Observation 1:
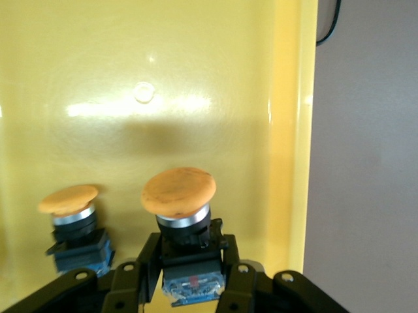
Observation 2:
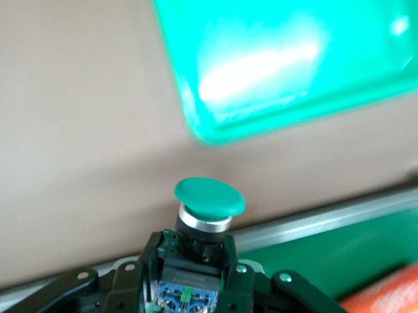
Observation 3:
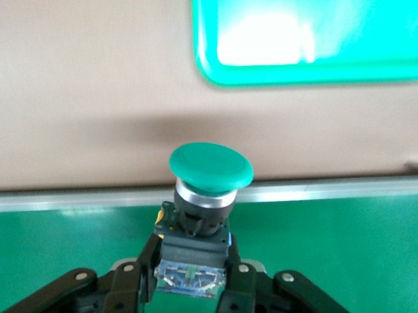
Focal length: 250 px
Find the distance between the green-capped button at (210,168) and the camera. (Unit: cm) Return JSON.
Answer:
{"value_cm": 11.9}
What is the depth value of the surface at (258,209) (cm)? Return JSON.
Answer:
{"value_cm": 20.7}
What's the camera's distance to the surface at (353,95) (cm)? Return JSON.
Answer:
{"value_cm": 24.7}
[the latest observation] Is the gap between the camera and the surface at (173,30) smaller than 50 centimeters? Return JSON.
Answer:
{"value": true}
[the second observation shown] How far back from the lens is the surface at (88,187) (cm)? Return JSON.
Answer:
{"value_cm": 28.8}
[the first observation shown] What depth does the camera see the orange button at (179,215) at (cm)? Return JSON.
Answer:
{"value_cm": 12.7}
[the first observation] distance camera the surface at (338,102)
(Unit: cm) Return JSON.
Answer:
{"value_cm": 24.2}
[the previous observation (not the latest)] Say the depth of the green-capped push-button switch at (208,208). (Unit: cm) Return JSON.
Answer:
{"value_cm": 13.3}
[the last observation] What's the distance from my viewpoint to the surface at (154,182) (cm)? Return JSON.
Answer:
{"value_cm": 27.6}
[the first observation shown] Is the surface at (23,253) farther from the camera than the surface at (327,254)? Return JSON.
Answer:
{"value": false}
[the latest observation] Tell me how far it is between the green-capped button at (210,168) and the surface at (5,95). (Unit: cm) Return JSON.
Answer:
{"value_cm": 25.6}
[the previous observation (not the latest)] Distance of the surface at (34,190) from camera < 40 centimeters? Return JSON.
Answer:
{"value": true}
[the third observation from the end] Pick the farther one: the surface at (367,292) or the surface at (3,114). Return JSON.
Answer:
{"value": "surface at (367,292)"}
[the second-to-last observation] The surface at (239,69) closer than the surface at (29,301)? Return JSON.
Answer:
{"value": false}
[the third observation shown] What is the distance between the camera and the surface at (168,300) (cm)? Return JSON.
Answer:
{"value_cm": 23.1}
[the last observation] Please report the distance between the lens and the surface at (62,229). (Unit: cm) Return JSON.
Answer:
{"value_cm": 21.6}
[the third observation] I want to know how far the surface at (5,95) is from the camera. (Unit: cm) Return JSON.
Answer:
{"value_cm": 25.4}
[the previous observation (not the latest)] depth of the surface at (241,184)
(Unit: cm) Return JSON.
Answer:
{"value_cm": 28.2}
